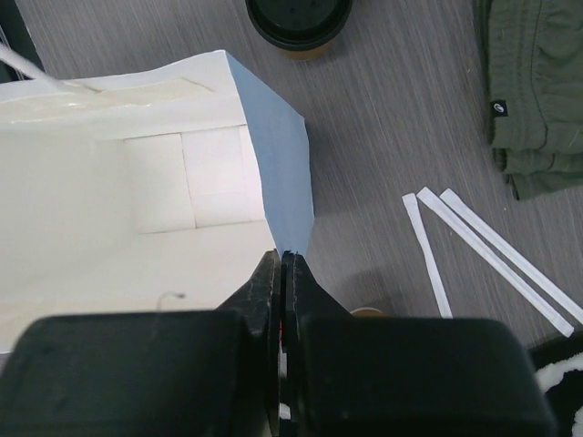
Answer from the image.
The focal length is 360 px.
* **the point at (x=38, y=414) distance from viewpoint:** 1.1 inches
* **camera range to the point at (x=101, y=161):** 12.0 inches
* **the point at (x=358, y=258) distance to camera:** 16.2 inches
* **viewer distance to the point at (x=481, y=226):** 15.6 inches
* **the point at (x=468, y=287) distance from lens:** 16.1 inches
